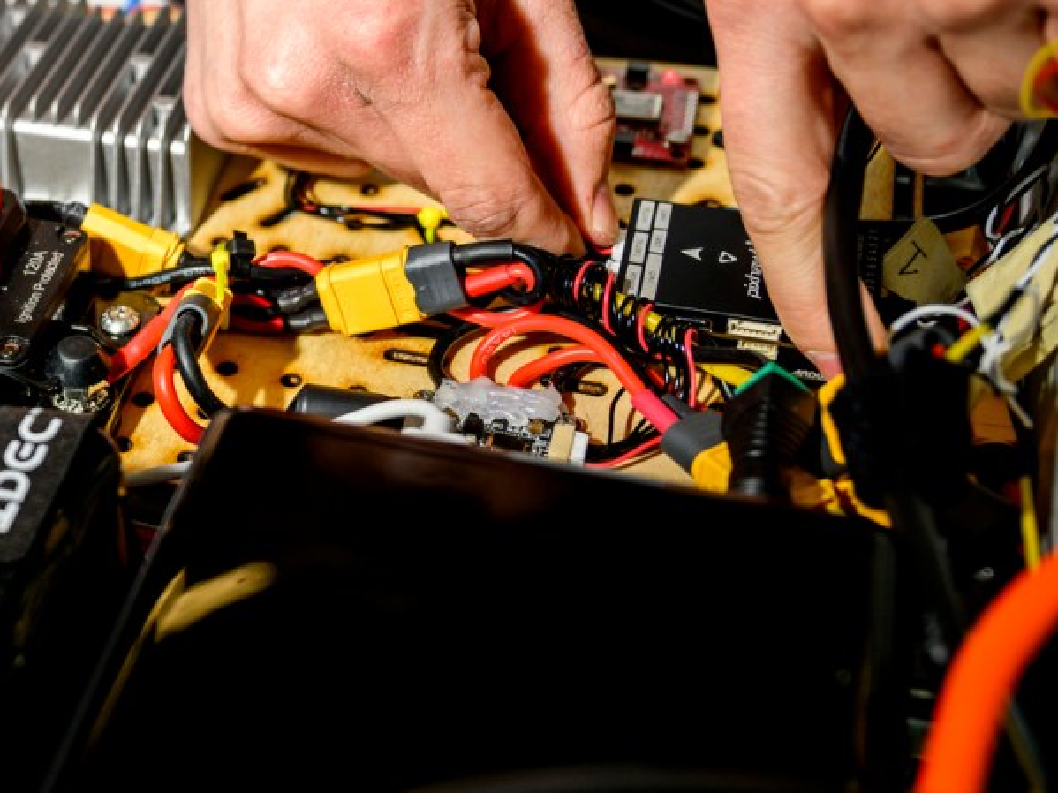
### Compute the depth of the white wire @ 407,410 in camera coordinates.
45.7 cm.

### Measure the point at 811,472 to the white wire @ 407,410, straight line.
9.2 cm.

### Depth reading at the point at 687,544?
38.3 cm.

